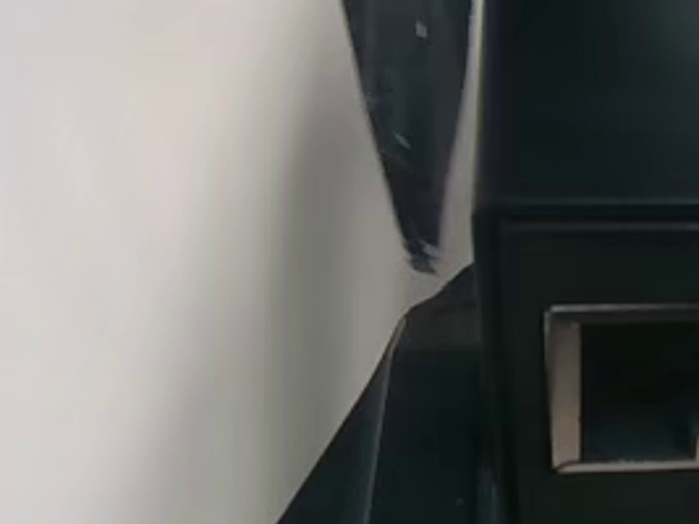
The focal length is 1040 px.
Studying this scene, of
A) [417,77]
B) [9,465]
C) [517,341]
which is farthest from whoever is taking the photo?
[9,465]

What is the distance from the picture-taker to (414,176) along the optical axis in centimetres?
12.7

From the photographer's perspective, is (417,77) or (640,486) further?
(417,77)

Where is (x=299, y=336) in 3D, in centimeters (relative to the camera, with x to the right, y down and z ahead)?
(-1.2, 1.9, 27.1)

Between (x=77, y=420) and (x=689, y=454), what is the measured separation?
0.696 feet

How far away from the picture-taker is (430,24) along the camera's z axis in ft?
0.42

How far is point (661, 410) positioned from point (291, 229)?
233 mm

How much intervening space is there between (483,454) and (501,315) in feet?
0.04

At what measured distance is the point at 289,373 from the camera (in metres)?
0.26

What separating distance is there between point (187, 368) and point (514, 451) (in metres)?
0.20

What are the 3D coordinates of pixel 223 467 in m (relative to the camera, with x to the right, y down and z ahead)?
(-0.028, 0.047, 0.247)

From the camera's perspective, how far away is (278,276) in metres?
0.28

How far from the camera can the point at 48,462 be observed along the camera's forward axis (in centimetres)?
25.1

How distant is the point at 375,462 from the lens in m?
0.07

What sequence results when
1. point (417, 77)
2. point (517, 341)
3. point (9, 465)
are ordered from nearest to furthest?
point (517, 341) → point (417, 77) → point (9, 465)

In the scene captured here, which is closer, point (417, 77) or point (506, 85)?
point (506, 85)

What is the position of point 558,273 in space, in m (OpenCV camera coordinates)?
(0.013, 0.001, 0.061)

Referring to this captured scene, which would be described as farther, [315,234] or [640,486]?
[315,234]

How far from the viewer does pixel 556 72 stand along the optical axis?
0.07 metres

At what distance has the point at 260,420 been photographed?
25.5cm

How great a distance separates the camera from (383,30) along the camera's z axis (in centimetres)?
12.5

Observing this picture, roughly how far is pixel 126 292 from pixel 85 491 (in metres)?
0.06
